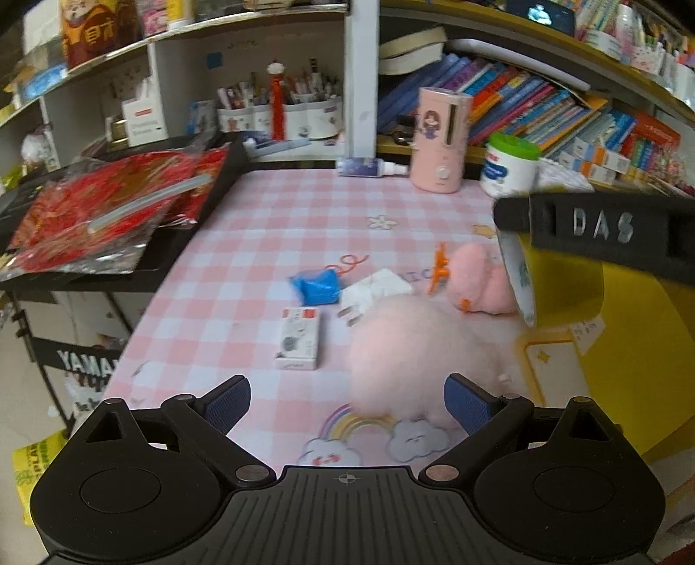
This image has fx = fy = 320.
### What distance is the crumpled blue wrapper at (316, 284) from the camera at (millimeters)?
289 millimeters.

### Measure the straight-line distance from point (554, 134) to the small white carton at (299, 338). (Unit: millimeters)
670 millimeters.

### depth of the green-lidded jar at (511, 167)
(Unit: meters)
0.435 meters.

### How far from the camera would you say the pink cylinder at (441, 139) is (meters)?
0.423 meters.

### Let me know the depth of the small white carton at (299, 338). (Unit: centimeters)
25.5 centimeters.

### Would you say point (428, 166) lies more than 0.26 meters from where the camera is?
Yes.

